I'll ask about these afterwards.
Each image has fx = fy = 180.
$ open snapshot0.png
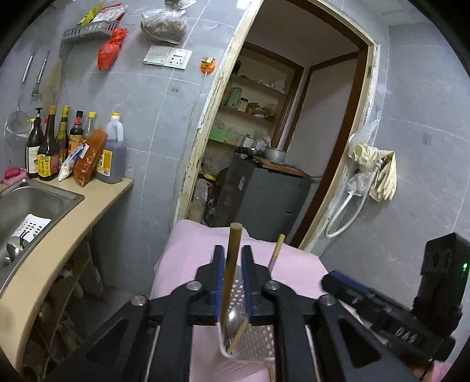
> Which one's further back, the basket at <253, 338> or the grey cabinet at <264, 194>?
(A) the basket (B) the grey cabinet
B
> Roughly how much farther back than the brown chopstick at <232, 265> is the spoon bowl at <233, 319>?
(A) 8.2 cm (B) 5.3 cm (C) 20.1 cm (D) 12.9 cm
A
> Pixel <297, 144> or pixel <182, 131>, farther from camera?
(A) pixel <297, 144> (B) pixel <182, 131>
A
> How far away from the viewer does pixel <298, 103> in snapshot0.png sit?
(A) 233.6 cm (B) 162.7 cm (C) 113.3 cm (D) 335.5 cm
B
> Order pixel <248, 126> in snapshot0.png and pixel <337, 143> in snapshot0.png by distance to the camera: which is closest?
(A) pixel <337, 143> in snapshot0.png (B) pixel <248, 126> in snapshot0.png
A
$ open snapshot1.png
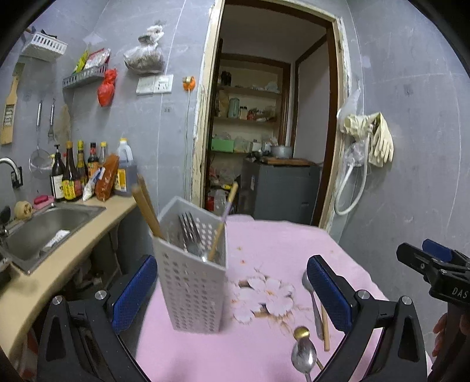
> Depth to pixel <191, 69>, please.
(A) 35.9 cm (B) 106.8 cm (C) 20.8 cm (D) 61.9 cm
D
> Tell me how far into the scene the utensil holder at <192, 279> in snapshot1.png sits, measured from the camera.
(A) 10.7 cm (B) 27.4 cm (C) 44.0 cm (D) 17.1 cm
D
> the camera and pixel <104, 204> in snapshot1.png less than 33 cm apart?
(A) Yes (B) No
B
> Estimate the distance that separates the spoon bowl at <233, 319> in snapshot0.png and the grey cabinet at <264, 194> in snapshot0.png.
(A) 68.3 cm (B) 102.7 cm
B
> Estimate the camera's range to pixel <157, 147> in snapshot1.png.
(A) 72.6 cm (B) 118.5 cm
A
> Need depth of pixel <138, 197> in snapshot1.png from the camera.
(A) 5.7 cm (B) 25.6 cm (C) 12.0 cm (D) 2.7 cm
C
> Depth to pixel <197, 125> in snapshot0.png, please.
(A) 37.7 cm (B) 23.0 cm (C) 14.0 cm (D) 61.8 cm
D
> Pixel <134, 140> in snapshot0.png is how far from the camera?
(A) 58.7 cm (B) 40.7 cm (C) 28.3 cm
A
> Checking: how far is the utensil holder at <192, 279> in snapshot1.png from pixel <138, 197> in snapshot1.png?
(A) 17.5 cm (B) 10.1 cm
B
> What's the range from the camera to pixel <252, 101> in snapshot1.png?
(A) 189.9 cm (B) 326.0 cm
A
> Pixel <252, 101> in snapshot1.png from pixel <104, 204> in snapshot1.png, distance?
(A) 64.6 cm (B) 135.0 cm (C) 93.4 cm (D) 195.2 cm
D
